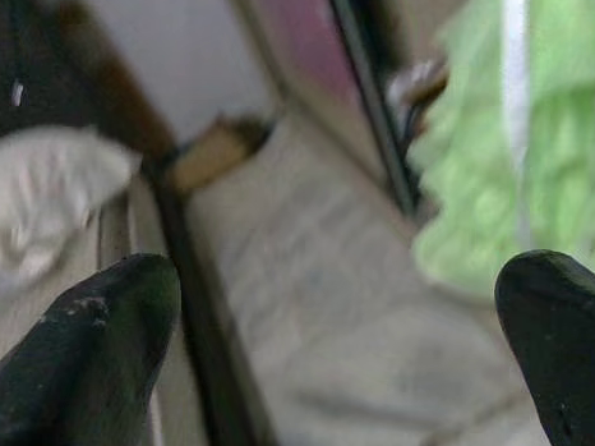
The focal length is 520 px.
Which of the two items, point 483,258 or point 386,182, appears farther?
point 386,182

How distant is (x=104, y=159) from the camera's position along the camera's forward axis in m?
0.969

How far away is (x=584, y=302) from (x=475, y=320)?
898mm

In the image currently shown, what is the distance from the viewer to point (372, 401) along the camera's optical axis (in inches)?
34.69

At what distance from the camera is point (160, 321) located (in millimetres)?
95

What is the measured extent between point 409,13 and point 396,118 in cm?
18.2

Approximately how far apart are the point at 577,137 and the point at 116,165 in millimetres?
764

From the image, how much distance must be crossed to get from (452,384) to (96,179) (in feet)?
2.346

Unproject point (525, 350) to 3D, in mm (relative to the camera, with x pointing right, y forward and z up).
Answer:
(41, 92, -23)

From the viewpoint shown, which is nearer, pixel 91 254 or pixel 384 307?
pixel 91 254

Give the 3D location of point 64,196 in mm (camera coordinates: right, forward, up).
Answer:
(-394, 889, 45)

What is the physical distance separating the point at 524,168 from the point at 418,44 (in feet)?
1.395

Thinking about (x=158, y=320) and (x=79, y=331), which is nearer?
(x=79, y=331)

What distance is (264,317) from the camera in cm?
112.7

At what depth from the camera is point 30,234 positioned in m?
0.827

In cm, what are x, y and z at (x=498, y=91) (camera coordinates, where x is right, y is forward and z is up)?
(23.0, 59.5, 15.0)

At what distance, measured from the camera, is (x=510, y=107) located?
0.592 meters

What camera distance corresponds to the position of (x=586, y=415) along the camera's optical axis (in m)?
0.072

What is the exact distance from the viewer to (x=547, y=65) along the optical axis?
560 mm

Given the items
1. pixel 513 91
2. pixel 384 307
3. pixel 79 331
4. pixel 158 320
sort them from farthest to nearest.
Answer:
pixel 384 307, pixel 513 91, pixel 158 320, pixel 79 331

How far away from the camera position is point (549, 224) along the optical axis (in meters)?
0.655

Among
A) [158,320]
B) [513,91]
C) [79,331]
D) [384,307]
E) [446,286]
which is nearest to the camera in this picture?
[79,331]

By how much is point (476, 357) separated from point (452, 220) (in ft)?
0.959
